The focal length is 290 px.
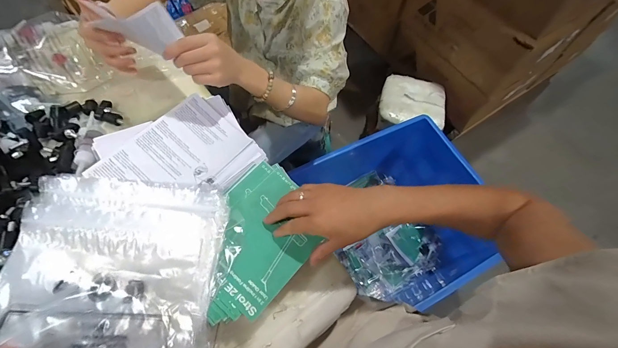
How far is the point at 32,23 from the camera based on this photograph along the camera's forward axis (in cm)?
58.9

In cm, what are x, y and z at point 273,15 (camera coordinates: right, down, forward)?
(-8.1, -36.7, 67.4)

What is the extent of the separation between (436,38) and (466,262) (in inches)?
34.90

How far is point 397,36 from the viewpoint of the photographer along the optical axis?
4.325 feet

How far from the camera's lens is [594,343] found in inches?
7.14

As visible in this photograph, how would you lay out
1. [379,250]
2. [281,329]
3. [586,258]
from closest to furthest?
[586,258]
[281,329]
[379,250]

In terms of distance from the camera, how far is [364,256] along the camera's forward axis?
1131 millimetres

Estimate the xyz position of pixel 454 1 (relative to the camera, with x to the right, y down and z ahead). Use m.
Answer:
(0.502, -0.593, 1.002)

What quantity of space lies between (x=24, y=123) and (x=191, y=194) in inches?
14.06

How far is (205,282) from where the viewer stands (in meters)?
0.357

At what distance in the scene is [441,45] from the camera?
115.3cm

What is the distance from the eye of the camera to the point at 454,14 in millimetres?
1032

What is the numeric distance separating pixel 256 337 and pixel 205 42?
41.1cm

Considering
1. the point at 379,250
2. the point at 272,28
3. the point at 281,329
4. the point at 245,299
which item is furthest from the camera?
the point at 379,250

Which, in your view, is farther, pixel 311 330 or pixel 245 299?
pixel 311 330

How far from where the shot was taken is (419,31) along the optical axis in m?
1.206

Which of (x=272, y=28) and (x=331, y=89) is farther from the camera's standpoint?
(x=272, y=28)

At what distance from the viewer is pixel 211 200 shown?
39.3 cm

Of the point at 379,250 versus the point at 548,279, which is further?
the point at 379,250

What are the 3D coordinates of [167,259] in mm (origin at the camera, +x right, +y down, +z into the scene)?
(-175, 105, 359)

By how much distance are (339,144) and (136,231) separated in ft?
3.648

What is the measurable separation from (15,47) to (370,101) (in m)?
1.240

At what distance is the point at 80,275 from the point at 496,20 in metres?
1.197
